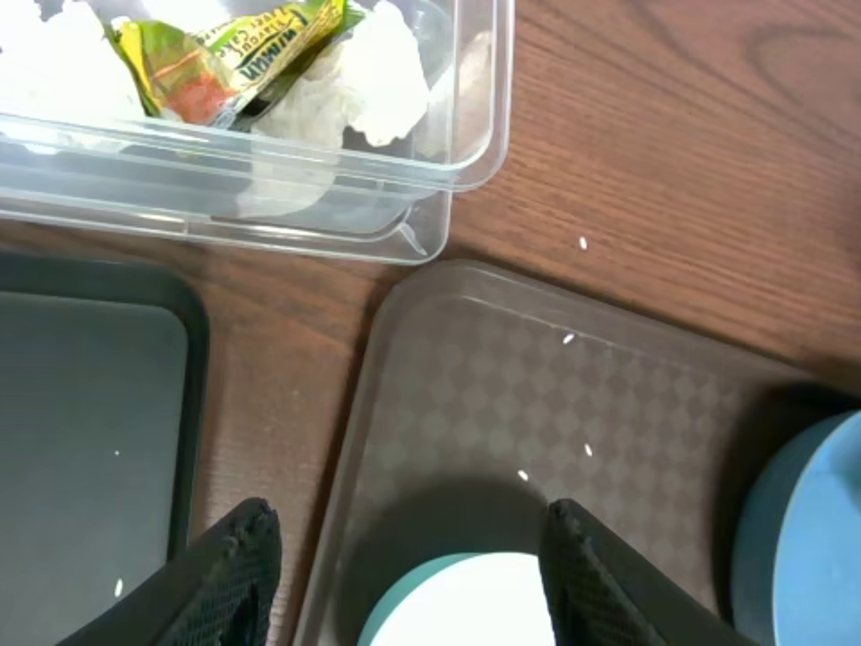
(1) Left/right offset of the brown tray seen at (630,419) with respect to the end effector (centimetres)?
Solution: 12.0 cm to the right
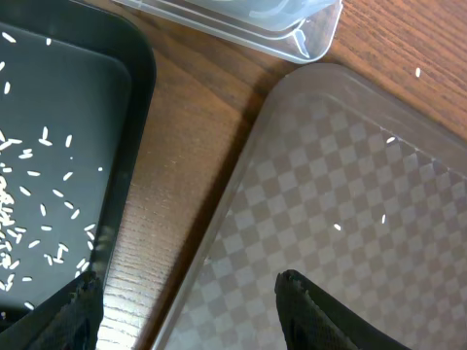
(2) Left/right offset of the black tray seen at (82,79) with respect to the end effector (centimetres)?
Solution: 5.9 cm to the left
